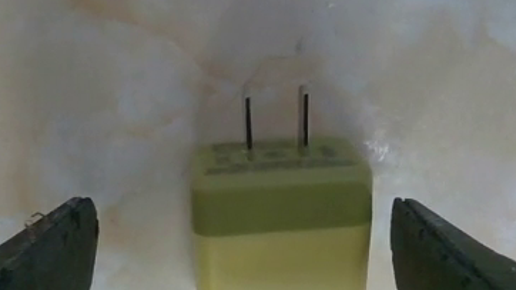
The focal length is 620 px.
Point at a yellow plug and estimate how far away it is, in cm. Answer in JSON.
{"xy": [280, 192], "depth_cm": 13.3}
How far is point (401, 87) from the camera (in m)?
0.16
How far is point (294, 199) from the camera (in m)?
0.13
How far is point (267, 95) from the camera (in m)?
0.15
